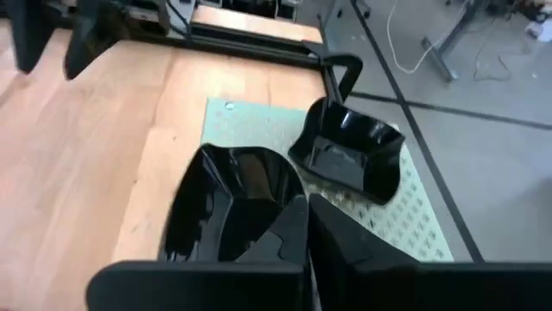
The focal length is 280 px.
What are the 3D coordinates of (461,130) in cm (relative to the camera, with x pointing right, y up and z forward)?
(142.7, 20.4, 213.2)

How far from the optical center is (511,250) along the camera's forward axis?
4.981ft

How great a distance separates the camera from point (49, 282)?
0.27 metres

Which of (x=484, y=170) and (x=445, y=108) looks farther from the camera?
(x=445, y=108)

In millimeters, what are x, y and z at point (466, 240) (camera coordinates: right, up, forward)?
(1022, -451, 1489)

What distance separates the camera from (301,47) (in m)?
0.63

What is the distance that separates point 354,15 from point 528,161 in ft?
6.85

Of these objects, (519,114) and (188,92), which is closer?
(188,92)

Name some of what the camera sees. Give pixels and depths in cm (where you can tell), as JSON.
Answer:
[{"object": "glossy black mini plate", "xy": [226, 200]}, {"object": "square black plate", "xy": [350, 155], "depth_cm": 27.7}]

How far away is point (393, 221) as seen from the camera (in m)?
0.24

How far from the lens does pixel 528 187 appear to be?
1.90 metres

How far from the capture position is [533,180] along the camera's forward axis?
76.77 inches

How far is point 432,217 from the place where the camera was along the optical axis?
10.13 inches

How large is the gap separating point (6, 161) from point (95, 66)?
0.694ft

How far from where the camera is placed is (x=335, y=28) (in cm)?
268.8

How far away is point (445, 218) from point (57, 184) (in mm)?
1750

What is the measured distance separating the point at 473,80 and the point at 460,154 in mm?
1223

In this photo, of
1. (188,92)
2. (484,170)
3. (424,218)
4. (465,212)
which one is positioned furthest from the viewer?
(484,170)
